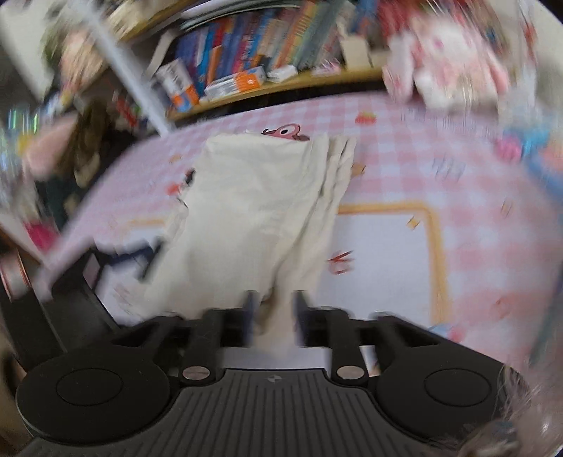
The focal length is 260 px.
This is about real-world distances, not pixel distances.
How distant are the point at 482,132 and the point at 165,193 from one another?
0.569m

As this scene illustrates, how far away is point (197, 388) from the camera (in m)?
0.051

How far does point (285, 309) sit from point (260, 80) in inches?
21.09

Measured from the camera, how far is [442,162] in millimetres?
285

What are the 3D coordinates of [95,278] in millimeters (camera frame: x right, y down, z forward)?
(-167, 42, 206)

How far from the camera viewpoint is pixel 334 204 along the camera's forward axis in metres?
0.275

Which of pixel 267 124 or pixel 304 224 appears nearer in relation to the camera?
pixel 304 224

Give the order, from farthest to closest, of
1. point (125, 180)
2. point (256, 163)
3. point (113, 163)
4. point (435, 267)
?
point (113, 163) > point (125, 180) > point (256, 163) > point (435, 267)

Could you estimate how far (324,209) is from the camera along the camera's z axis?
273 mm

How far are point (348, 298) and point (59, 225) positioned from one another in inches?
36.61

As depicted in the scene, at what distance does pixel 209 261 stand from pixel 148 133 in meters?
0.722

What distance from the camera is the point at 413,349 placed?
0.199ft

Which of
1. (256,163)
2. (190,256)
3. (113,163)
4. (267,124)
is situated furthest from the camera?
(113,163)

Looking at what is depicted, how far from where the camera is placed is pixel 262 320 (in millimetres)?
243

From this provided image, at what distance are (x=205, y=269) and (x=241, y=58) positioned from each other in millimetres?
532

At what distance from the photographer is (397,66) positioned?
1.140 feet

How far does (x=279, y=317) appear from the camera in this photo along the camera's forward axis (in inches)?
9.43

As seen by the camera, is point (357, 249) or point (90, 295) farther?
point (357, 249)

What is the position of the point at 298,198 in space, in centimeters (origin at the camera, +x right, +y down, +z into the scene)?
(3.2, -4.2, 30.9)

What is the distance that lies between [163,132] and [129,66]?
23.5cm

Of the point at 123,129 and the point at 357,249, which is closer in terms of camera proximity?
the point at 357,249

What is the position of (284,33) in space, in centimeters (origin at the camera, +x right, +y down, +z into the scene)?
(2.8, -45.9, 47.4)

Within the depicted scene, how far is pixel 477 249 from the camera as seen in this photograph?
0.205m
